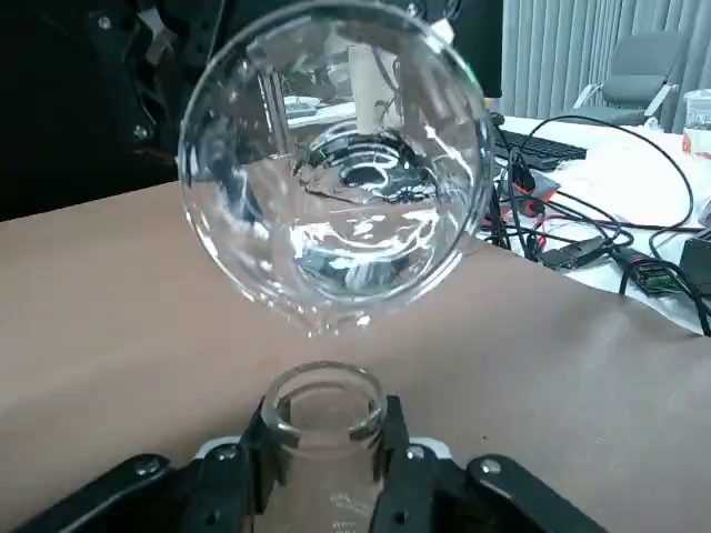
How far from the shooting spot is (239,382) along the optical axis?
1.282 feet

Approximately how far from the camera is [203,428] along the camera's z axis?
0.346 metres

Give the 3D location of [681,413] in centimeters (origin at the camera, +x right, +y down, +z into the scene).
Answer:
(23.1, 10.4, 30.4)

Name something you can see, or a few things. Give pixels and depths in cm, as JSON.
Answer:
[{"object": "conical flask", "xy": [324, 434], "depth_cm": 12.3}]

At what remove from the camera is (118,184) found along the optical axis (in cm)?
108.3

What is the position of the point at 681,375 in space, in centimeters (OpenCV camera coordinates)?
(25.5, 8.5, 33.5)

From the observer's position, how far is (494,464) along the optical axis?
0.104 meters

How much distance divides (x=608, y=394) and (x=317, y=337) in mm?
260

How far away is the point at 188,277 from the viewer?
606mm

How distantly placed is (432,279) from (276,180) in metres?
0.115

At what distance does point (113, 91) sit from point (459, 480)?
23.5 centimetres

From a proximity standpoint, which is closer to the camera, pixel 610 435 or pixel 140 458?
pixel 140 458

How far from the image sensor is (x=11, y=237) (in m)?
0.883

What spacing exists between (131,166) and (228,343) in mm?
840

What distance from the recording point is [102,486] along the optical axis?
0.314 feet

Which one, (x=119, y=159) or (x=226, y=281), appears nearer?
(x=226, y=281)

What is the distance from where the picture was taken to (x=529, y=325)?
1.358ft

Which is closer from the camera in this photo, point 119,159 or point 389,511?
point 389,511
